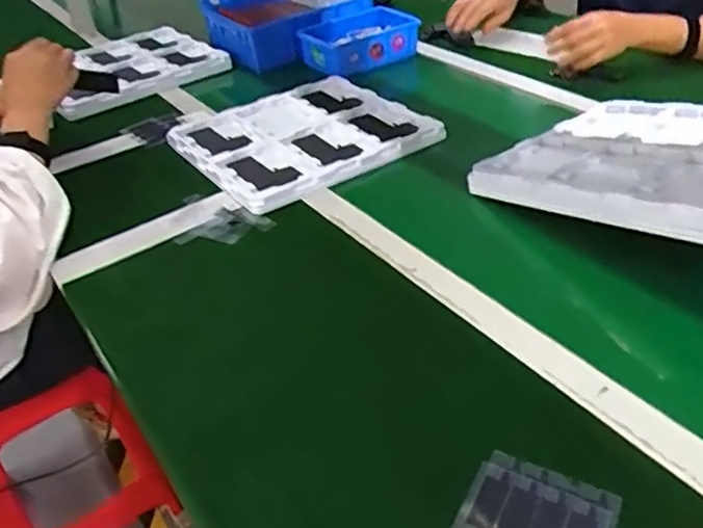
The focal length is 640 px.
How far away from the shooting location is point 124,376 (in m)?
0.668

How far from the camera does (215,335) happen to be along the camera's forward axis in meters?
0.740

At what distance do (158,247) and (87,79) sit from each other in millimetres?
475

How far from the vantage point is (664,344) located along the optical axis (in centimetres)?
66.9

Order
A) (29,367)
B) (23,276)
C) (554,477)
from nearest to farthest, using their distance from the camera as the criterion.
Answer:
(554,477), (23,276), (29,367)

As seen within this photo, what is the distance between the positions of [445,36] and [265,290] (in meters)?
0.747

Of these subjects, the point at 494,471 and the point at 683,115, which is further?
the point at 683,115

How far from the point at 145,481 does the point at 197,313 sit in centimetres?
58.3

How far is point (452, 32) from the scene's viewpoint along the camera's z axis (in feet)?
4.086

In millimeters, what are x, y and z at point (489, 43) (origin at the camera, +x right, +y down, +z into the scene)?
(273, -438, 1278)

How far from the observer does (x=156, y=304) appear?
0.741 m

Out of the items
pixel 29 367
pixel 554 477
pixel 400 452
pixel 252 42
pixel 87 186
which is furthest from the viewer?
pixel 252 42

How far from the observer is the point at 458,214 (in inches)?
30.87

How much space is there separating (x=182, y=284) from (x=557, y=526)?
49.2cm

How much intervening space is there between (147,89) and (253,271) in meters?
0.691

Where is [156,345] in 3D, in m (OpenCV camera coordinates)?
(-0.218, 0.091, 0.721)

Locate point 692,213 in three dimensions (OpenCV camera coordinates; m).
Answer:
(0.295, -0.044, 0.558)

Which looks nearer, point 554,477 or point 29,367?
point 554,477

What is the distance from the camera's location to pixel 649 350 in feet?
2.209

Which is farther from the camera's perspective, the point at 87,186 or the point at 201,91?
the point at 201,91

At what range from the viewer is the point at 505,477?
0.475m

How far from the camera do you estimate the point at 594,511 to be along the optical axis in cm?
44.5

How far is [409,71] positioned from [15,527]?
1.084m
